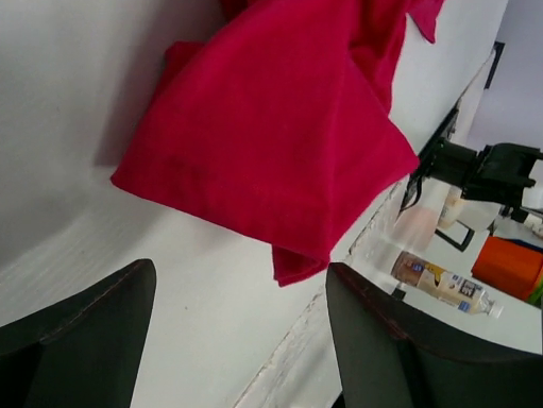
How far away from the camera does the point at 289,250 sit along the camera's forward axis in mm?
198

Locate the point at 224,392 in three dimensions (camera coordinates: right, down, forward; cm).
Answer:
(-4.1, 16.5, 35.4)

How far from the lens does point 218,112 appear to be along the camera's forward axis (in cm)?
14.9

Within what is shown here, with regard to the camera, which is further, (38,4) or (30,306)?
(30,306)

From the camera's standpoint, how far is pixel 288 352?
46.7 cm

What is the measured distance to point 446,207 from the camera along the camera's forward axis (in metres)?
1.183

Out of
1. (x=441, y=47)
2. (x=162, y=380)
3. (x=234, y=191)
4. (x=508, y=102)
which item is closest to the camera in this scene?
(x=234, y=191)

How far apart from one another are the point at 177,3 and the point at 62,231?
94 mm

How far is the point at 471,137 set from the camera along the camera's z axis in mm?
952

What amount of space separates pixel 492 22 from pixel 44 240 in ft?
2.418

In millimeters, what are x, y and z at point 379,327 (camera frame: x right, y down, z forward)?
(23, 27, 90)

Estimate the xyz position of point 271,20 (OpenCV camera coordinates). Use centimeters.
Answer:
(0.0, -6.0, 13.8)

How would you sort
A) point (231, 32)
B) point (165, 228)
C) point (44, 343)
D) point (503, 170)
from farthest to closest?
point (503, 170) → point (165, 228) → point (231, 32) → point (44, 343)

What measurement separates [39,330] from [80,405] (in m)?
0.019

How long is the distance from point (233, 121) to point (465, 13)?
1.554 feet

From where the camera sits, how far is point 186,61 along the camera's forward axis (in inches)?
6.08

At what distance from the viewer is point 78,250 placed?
6.21 inches

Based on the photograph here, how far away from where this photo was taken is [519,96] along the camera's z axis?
84.3cm

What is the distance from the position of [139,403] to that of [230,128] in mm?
186

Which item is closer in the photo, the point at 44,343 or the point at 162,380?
the point at 44,343

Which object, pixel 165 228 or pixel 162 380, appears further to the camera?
pixel 162 380

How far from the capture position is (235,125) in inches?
6.08

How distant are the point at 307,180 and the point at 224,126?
45 millimetres
